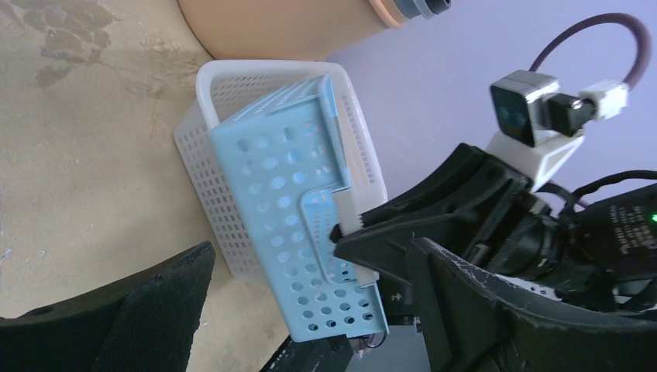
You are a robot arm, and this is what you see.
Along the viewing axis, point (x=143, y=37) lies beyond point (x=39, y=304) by 12.2 cm.
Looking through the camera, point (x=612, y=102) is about 19.5 cm away.
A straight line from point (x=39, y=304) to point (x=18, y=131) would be 13.4 cm long.
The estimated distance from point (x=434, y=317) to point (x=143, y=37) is 41.3 cm.
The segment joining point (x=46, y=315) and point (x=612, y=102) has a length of 26.9 cm.
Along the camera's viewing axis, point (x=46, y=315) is 6.9 cm out.
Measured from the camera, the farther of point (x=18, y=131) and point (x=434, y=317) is point (x=18, y=131).
